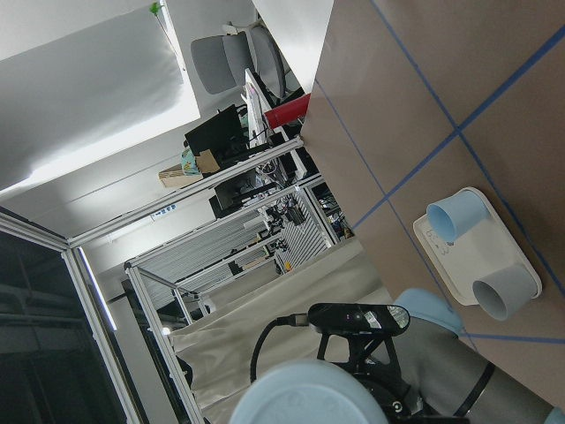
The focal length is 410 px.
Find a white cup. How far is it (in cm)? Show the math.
Pixel: (505, 291)
Edges: (481, 307), (526, 271)
Size in pixels = √((526 − 481)² + (307 − 271)²) = 58 px
Real size ≈ 9.6 cm
Depth = focal length × real size ÷ size in pixels = 410 × 9.6 ÷ 58 = 67.9 cm
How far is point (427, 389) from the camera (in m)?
0.456
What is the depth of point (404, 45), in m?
0.736
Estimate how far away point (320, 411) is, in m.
0.316
